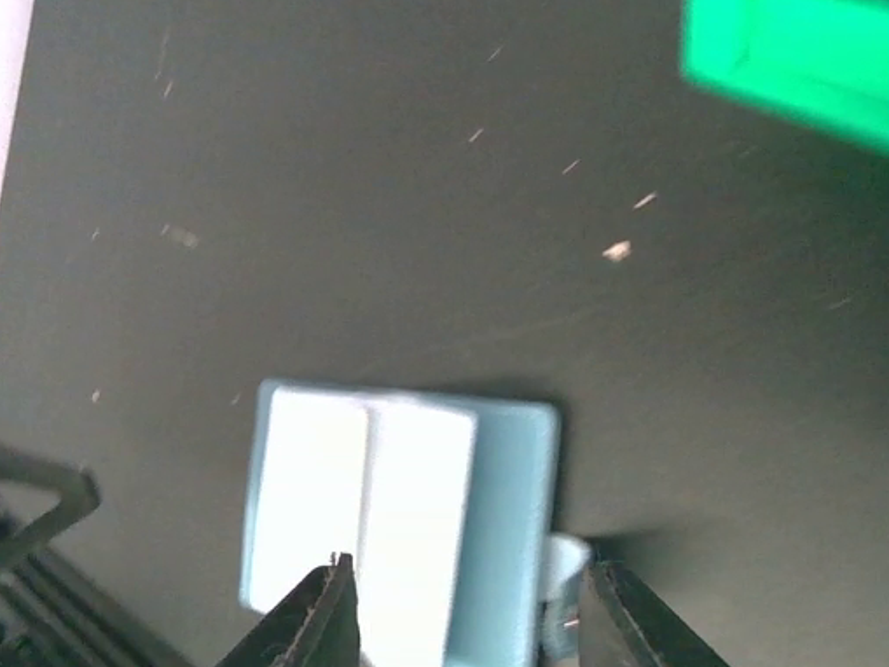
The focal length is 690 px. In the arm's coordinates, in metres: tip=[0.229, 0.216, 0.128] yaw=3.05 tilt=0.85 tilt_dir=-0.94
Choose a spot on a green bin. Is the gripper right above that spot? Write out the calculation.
Green bin: pixel (877, 42)
Where the gripper would land: (734, 528)
Offset right in the image ≈ 0.050 m
Offset up in the image ≈ 0.106 m
Image right, in the arm's axes = (cos(yaw), sin(yaw)) = (cos(3.05), sin(3.05)) = (-0.996, 0.091)
Image up, in the arm's axes = (-sin(yaw), cos(yaw)) = (-0.091, -0.996)
Move = offset right × image right + offset up × image up = 0.050 × (-0.996, 0.091) + 0.106 × (-0.091, -0.996) = (-0.059, -0.101) m
Goal = tip + move = (0.229, 0.216) + (-0.059, -0.101) = (0.170, 0.115) m
Distance to move = √((-0.059)² + (-0.101)²) = 0.117 m
Lined up (within 0.02 m)? 0.117 ≥ 0.02, so no
